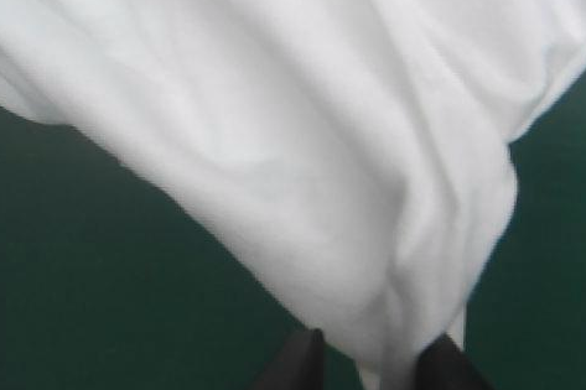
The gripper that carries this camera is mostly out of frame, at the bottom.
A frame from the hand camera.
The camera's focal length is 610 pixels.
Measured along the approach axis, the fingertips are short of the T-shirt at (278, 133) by 46 mm.
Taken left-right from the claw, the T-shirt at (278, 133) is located 22 mm left.
